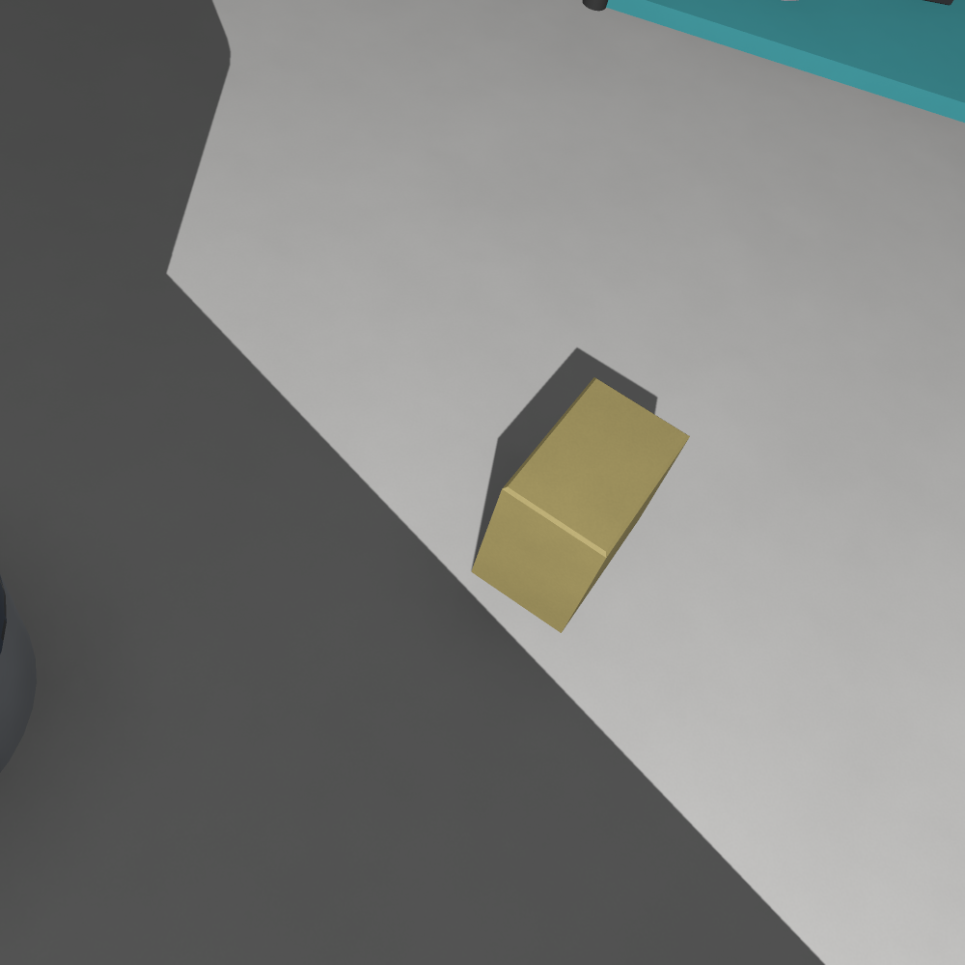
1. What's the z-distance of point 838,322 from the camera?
Approx. 42.7 centimetres.
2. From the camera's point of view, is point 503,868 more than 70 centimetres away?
No.
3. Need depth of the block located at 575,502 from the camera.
Approx. 28.1 centimetres.
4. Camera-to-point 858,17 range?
Approx. 56.2 centimetres.
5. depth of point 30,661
Approx. 27.1 centimetres.
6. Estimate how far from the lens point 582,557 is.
Approx. 28.0 centimetres.
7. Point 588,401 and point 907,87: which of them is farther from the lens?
Point 907,87.
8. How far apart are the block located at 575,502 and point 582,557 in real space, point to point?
Approx. 1.6 centimetres.
